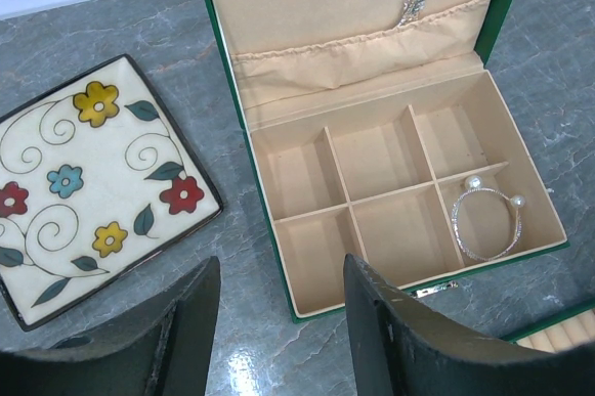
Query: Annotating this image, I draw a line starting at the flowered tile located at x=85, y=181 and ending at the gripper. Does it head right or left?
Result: right
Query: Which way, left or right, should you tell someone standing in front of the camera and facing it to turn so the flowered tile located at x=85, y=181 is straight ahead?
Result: right
